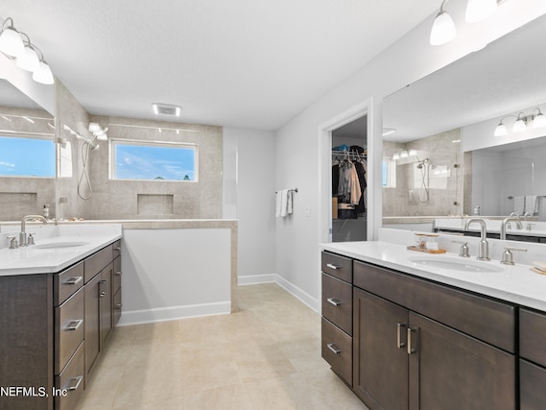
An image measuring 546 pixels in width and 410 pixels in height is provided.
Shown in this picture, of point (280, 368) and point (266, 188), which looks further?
point (266, 188)

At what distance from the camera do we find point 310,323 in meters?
2.89

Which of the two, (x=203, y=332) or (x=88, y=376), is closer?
(x=88, y=376)

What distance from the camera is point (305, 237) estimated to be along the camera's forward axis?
3.49 metres

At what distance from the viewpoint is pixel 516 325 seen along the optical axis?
878 mm

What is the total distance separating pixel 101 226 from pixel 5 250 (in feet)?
3.17

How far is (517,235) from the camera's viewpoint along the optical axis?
4.66 feet

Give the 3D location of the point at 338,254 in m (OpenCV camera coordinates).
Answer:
(0.41, 0.32, 1.84)

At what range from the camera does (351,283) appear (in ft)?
5.53

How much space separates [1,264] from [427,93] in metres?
2.52

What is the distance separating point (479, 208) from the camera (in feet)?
5.35

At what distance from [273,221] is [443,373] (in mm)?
3471

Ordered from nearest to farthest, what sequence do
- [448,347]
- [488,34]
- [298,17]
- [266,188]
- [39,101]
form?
1. [448,347]
2. [488,34]
3. [298,17]
4. [39,101]
5. [266,188]

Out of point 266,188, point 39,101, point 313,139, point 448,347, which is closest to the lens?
point 448,347

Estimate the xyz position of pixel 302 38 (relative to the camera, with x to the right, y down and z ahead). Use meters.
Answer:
(0.21, -1.20, 2.09)

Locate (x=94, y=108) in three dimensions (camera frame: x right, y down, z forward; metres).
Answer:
(-2.18, -1.18, 3.48)

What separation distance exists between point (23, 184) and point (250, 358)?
2.11 metres

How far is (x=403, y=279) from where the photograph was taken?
4.29 ft

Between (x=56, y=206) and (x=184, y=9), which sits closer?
(x=184, y=9)

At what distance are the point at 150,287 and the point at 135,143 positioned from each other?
2.10 meters

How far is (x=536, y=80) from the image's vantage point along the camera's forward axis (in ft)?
4.37

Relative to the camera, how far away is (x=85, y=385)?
1.70 m

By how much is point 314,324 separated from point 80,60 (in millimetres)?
3157
